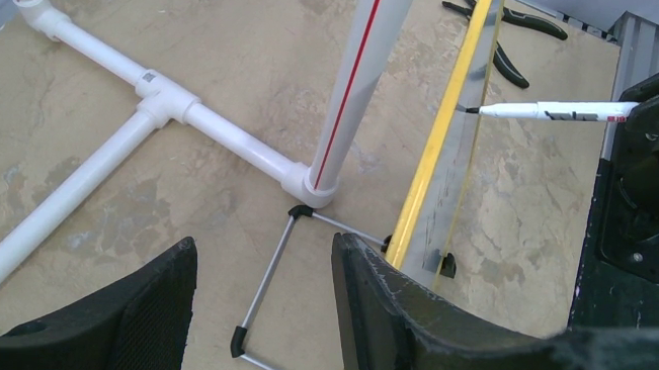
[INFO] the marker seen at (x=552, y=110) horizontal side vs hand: right
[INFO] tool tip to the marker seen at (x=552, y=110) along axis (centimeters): 9.3
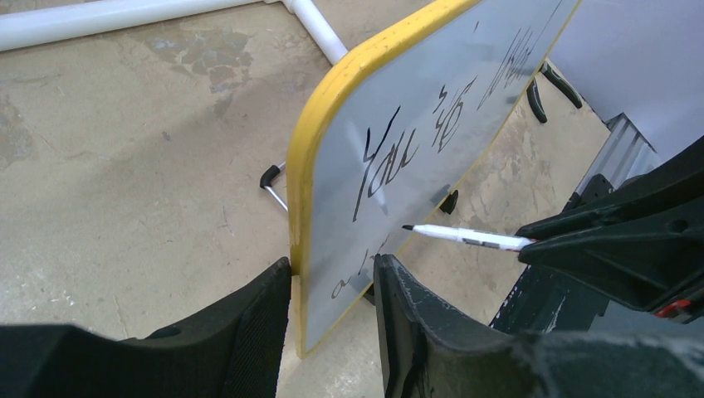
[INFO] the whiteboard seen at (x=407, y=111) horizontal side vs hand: right
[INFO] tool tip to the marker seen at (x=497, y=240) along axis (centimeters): 5.3
